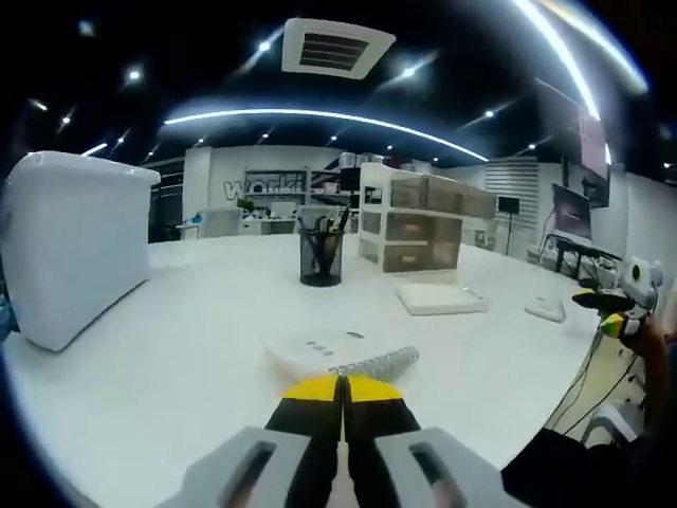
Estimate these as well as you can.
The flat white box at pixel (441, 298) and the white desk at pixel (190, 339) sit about 347 millimeters from each other.
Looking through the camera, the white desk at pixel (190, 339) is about 206 millimeters away.
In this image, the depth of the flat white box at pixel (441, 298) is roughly 315 millimeters.
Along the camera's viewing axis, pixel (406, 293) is 337 millimeters out.
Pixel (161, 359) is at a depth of 159 millimeters.
